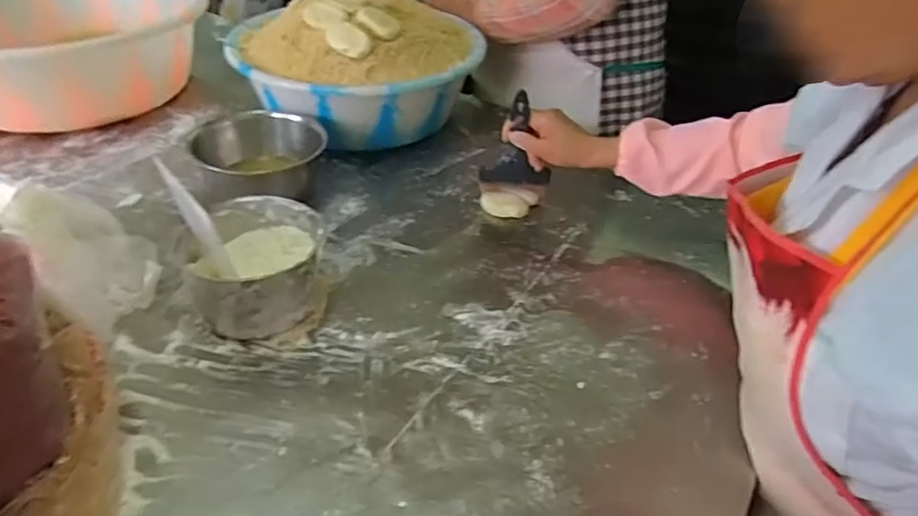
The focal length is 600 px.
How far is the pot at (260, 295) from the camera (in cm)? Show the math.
Edge pixels: (250, 196), (250, 340)
True span: about 16.0 cm
Apparent span = 340 - 196 = 144 px
Distance = focal length * true span / apparent span = 600 * 16.0 / 144 = 66.7 cm
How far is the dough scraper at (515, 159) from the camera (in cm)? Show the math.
Edge pixels: (527, 94), (482, 188)
True span: about 14.1 cm
Apparent span = sqrt((527 - 482)^2 + (188 - 94)^2) = 104 px
Distance = focal length * true span / apparent span = 600 * 14.1 / 104 = 81.3 cm
